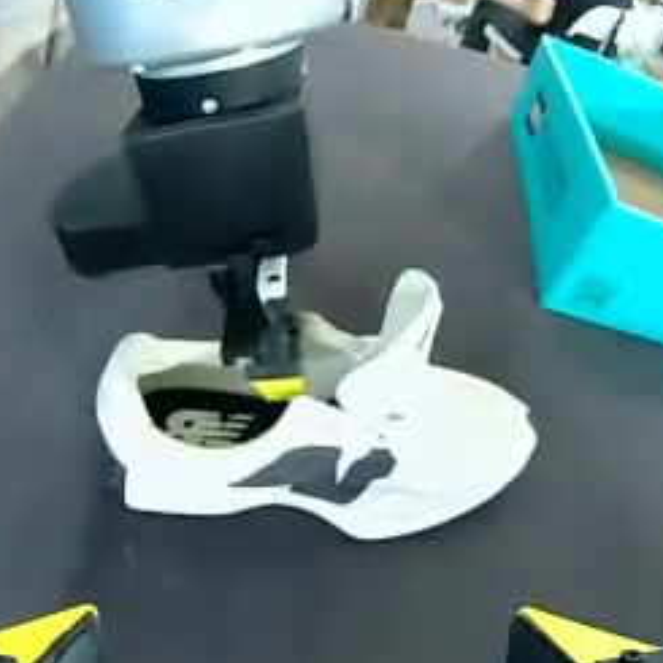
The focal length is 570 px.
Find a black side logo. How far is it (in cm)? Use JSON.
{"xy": [304, 474], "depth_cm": 33.1}
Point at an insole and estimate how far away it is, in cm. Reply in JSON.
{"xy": [212, 420], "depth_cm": 36.4}
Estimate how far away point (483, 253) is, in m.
0.532
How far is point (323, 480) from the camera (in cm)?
33.6
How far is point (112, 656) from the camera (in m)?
0.318
